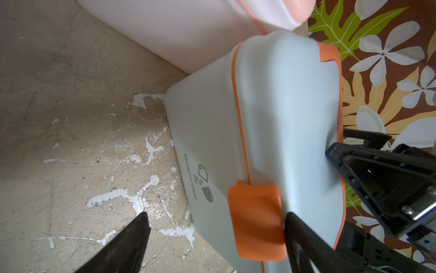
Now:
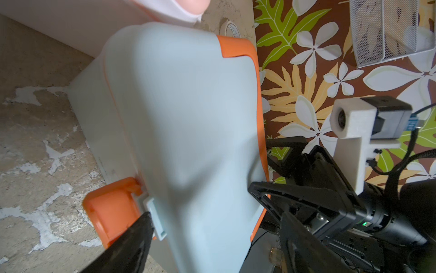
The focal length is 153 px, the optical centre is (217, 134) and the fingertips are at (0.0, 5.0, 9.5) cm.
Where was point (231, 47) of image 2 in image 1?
[325, 52]
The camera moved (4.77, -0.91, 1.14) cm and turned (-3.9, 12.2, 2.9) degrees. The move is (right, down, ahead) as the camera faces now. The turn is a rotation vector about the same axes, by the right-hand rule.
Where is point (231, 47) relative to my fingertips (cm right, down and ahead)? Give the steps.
Match in image 1: (325, 52)
Lens distortion: small
With the camera's turn undone = (325, 52) rotated by (3.9, -12.2, -2.9) degrees = (281, 44)
Parallax in x = 281 − 231 = 50 px
Pixels from centre = 281 − 217 = 64 px
Depth = (focal length × move right − pixels from centre × move ahead) ÷ parallax = (153 × 4.77 − 64 × 1.14) ÷ 50 = (729.81 − 72.96) ÷ 50 = 656.85 ÷ 50 = 13.1 cm
Right of the camera ≈ 1.2 cm
Down from the camera ≈ -7.0 cm
From the fingertips = (right, down, depth) − fingertips = (1.2, -7.0, 13.1) − (0.0, 5.0, 9.5) = (1.2, -12.0, 3.6) cm
Between the fingers? no
